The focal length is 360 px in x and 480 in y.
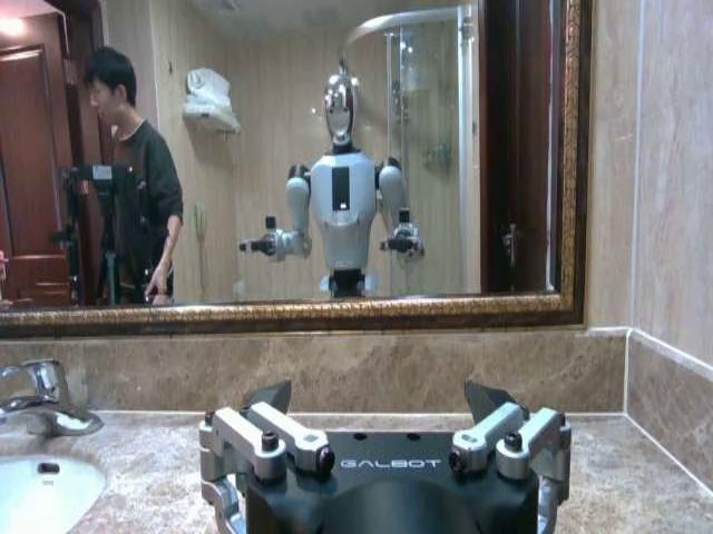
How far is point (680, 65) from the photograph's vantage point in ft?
1.75

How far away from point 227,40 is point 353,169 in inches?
87.66

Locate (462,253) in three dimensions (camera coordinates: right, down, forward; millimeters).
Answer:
(620, -100, 2202)

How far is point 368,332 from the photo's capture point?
28.51 inches

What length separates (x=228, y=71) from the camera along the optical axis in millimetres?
3081

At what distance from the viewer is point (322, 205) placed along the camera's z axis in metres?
1.54

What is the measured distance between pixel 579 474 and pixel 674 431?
16.6cm

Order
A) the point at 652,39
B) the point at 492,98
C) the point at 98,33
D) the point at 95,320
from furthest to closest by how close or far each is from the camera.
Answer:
the point at 98,33 > the point at 492,98 > the point at 95,320 > the point at 652,39

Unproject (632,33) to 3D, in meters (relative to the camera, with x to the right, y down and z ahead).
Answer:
(0.468, -0.313, 0.621)

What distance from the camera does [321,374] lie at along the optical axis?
0.74 m

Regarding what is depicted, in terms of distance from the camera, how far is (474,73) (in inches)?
84.48

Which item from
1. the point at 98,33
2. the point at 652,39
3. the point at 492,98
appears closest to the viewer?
the point at 652,39

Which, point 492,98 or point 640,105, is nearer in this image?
point 640,105

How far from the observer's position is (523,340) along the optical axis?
0.69 meters

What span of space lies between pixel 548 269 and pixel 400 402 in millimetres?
340

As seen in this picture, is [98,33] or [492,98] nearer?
[492,98]

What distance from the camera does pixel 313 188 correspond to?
5.174 feet

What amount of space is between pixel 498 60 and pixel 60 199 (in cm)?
246.3

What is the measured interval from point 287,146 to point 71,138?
149.9 cm

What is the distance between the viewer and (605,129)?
2.118 ft

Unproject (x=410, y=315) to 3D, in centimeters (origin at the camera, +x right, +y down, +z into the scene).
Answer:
(9.6, 5.9, 70.2)

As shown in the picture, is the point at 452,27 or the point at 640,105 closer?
the point at 640,105

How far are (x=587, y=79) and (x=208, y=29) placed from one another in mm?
2867
